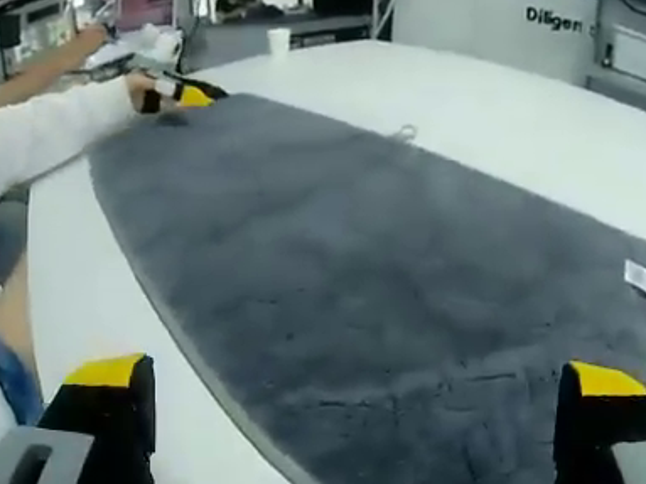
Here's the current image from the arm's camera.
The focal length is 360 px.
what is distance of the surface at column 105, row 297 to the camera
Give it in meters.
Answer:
About 0.249 meters
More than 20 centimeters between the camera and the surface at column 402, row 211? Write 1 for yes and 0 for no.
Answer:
1
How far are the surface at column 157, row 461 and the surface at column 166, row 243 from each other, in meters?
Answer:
About 0.186 meters
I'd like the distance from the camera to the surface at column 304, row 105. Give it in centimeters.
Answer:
About 57.7 centimeters
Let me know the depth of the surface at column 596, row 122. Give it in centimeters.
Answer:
About 53.5 centimeters
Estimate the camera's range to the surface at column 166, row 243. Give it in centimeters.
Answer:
About 28.9 centimeters
